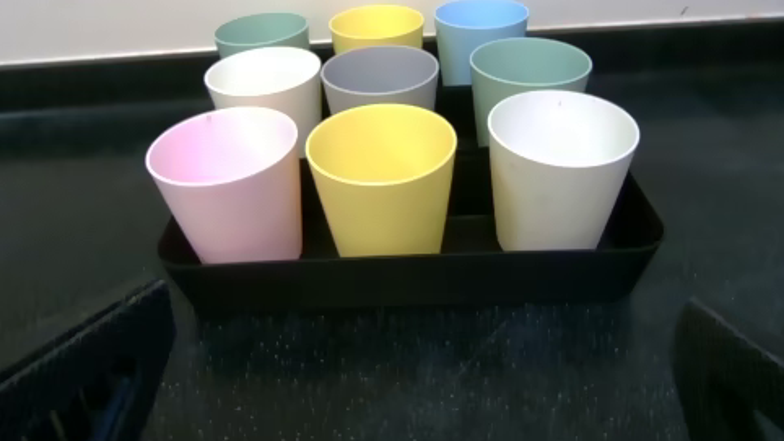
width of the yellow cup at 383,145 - 6.4 centimeters
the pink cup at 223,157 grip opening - 6.3 centimeters
